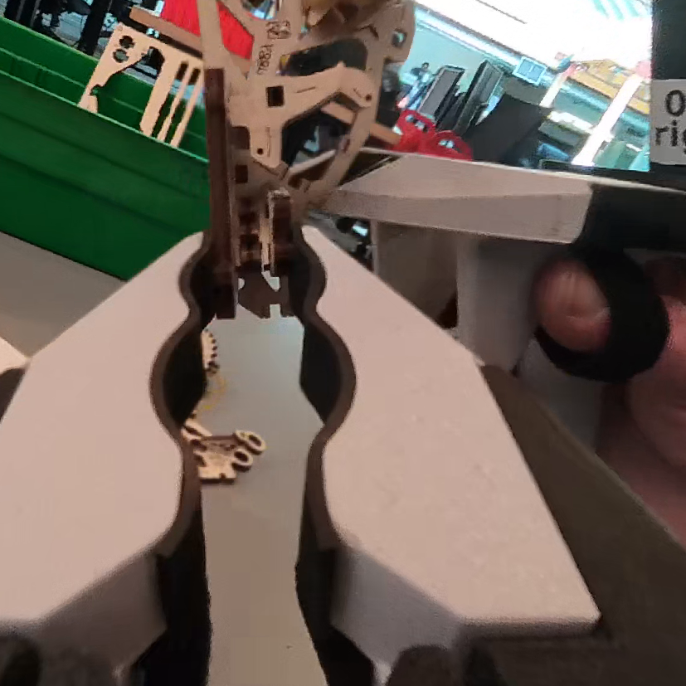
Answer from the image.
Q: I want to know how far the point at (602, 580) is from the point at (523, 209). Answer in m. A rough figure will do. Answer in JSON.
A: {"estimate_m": 0.11}
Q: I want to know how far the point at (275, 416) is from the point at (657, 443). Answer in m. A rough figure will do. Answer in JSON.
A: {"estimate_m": 0.22}
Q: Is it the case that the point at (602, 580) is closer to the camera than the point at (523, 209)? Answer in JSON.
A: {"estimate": true}
